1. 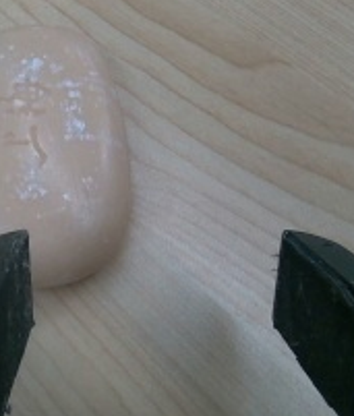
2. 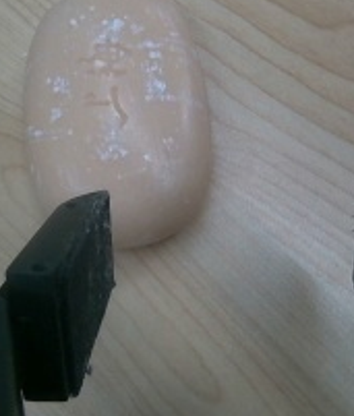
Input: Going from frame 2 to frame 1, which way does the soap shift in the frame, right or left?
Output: left
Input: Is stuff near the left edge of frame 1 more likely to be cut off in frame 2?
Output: no
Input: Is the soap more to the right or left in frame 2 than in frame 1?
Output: right
